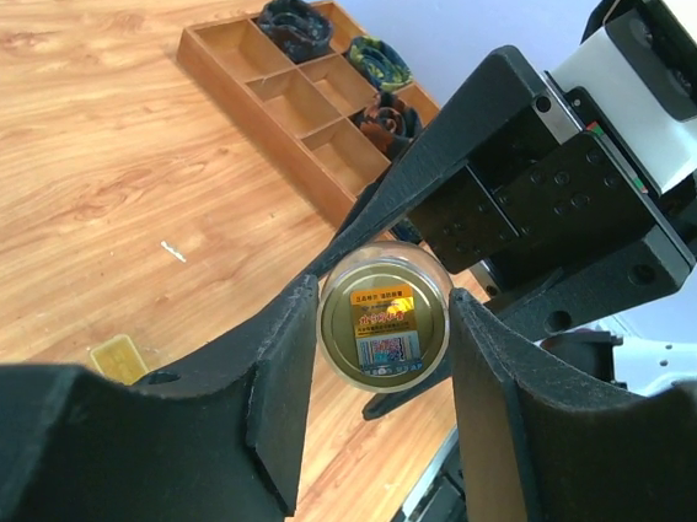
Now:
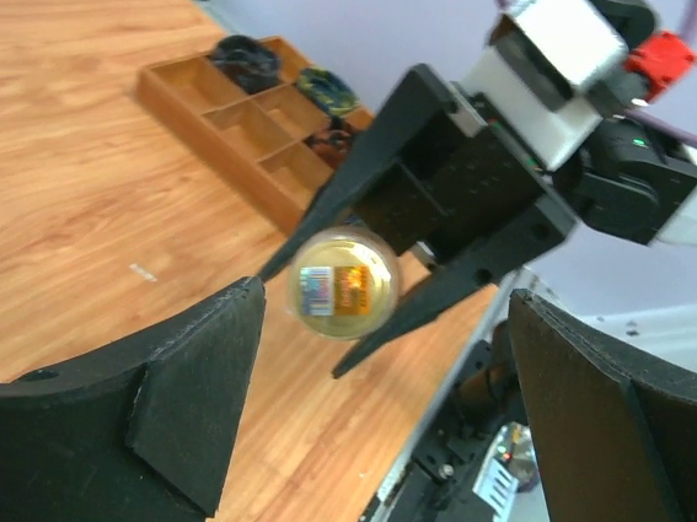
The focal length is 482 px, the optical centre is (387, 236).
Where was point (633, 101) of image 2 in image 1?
out of view
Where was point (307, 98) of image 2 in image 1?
[358, 71]
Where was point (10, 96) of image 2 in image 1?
[49, 52]
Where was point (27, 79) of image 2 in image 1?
[67, 34]
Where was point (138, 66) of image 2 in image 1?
[182, 26]
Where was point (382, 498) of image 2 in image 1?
[408, 512]
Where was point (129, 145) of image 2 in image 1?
[168, 112]
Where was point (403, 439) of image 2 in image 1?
[434, 450]
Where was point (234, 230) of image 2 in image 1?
[271, 210]
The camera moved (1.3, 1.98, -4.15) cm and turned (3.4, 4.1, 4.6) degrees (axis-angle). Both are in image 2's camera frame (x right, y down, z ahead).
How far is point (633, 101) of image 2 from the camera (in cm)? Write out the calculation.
Same point in image 1: out of view, so can't triangulate
Depth by eye ≈ 17.8 cm
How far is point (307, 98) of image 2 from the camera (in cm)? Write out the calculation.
Same point in image 1: (358, 71)
Lens distortion: small
Corrected for the turn = (358, 71) rotated by (-3.4, -4.1, -4.6) degrees = (312, 105)
Disparity in y = 105 − 98 = 7 px, too small to triangulate
Depth by eye ≈ 67.4 cm
